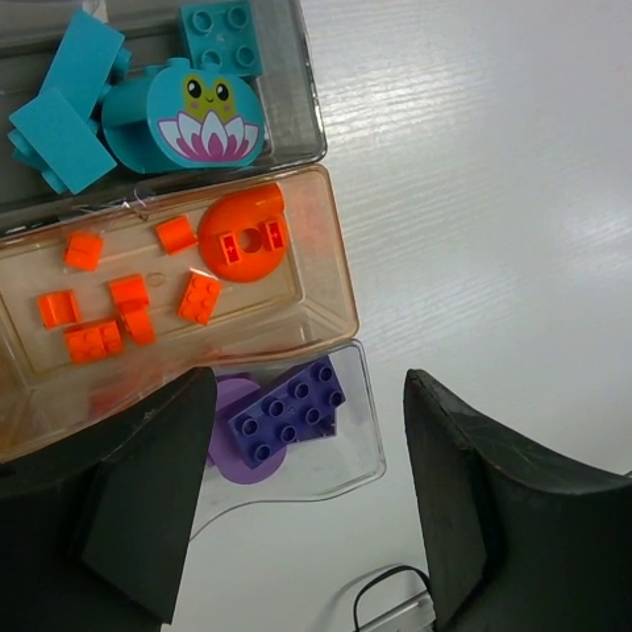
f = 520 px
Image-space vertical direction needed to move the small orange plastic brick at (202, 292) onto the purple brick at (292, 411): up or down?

down

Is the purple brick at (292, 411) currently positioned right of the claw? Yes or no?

no

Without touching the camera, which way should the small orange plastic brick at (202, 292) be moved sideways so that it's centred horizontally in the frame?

right

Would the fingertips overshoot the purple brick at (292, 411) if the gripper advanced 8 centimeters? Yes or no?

yes

